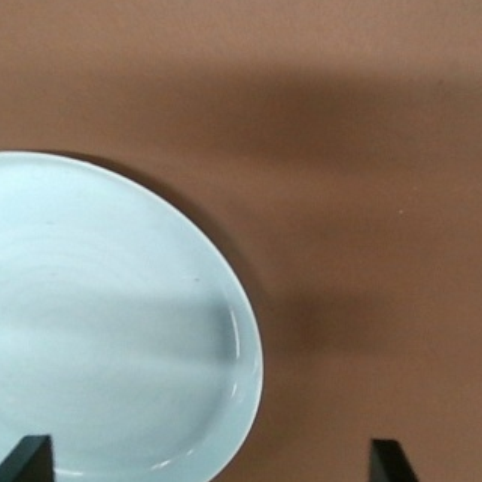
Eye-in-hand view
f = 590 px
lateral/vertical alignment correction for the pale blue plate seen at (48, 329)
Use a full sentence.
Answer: Aligning the claw with the pale blue plate in the gripper's own frame takes 83 millimetres to the left and 10 millimetres up.
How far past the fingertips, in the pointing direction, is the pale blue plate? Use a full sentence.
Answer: Along the gripper's pointing direction, the pale blue plate lies ahead of the fingertips by 106 millimetres.
